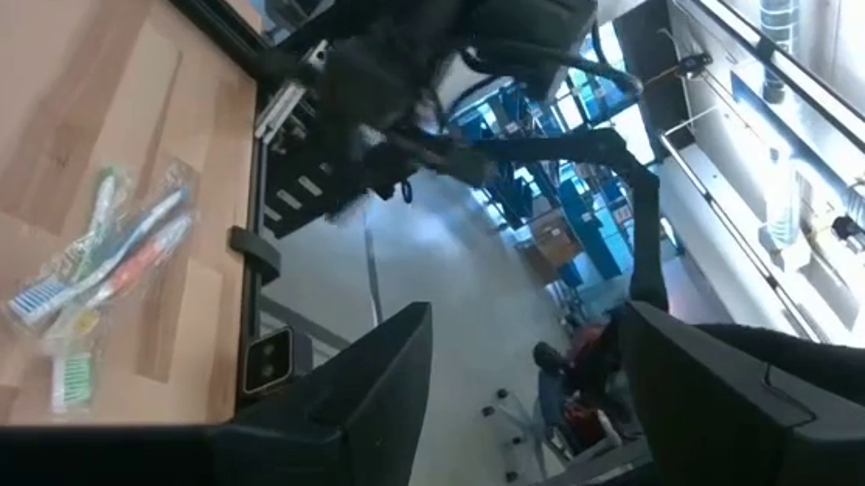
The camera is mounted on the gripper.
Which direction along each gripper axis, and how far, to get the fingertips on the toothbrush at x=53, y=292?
26.8 cm to the left / 7.6 cm down / 16.8 cm forward
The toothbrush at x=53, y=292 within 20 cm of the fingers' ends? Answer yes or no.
no
